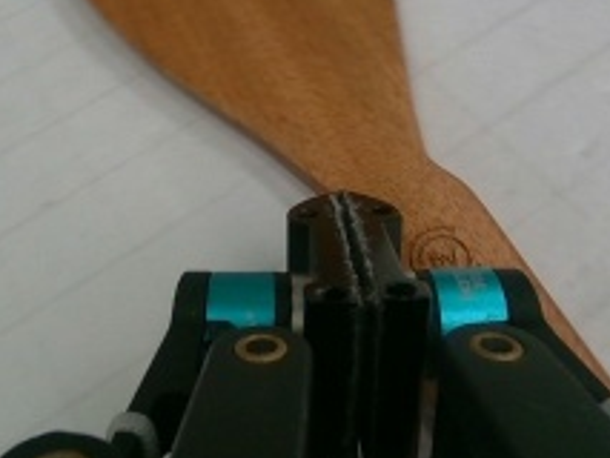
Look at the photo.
Seen from the camera, the spatula seen at x=270, y=12 lies at a depth of 5 inches.
The spot at x=247, y=316 sits 3 inches from the camera.
The spot at x=599, y=353 is at a depth of 4 inches.
Measured in 3D, the distance from the spot at x=230, y=135 to the spatula seen at x=270, y=12 is 1 inch.
The spot at x=465, y=193 sits 4 inches from the camera.
Along the optical axis, the spot at x=230, y=135 is offset behind the spot at x=516, y=442 by 3 inches.
